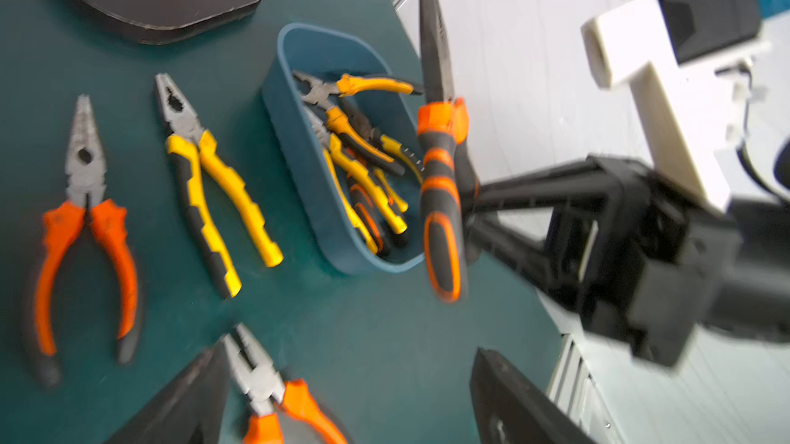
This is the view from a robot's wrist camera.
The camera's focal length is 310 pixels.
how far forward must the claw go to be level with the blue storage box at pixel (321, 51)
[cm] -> 31.2cm
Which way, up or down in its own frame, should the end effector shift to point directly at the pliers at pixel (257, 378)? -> down
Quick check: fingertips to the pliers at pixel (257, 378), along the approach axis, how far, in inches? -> 2.8in
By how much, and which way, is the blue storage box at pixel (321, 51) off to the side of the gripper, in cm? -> 3.3cm to the left
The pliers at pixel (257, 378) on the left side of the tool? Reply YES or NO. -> YES
